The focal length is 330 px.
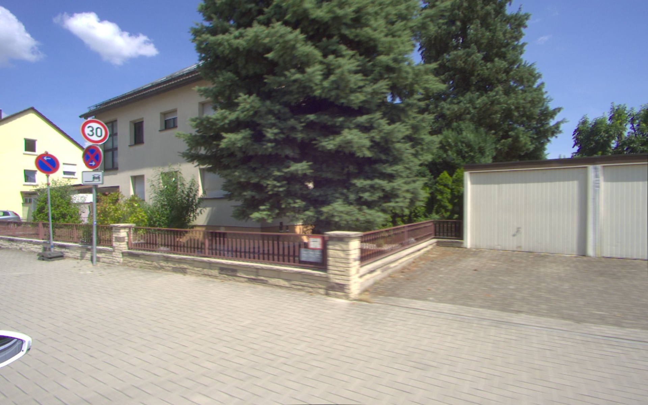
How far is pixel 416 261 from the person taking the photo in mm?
8052

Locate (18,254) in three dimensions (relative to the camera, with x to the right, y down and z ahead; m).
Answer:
(-10.01, 1.44, 10.83)

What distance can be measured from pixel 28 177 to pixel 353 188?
36739 millimetres

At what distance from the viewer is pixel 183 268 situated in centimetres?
710

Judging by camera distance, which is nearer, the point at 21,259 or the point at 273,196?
the point at 273,196

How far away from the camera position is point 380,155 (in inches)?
269

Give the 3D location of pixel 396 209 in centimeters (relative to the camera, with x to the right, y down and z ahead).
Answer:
(160, 2, 737)

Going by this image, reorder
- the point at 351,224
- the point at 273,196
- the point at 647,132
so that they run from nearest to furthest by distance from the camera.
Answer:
the point at 351,224 → the point at 273,196 → the point at 647,132

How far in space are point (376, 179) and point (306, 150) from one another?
5.28 ft

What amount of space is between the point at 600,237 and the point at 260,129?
830 cm

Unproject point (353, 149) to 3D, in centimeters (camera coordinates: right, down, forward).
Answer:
(55, -107, 627)

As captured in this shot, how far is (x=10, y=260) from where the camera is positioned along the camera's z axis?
9.65 metres

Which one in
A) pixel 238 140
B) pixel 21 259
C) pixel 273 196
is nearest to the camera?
pixel 238 140

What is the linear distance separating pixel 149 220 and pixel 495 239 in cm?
1193

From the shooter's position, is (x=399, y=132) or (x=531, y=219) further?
(x=531, y=219)

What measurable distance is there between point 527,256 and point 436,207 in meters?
3.96

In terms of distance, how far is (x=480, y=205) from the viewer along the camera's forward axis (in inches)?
373

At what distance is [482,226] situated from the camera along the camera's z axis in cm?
946

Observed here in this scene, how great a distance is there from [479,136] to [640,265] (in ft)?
21.3

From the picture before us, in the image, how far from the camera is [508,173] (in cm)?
909

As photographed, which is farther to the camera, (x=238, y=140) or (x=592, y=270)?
(x=592, y=270)

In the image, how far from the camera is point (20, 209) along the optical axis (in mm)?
29839

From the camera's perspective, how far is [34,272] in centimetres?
776
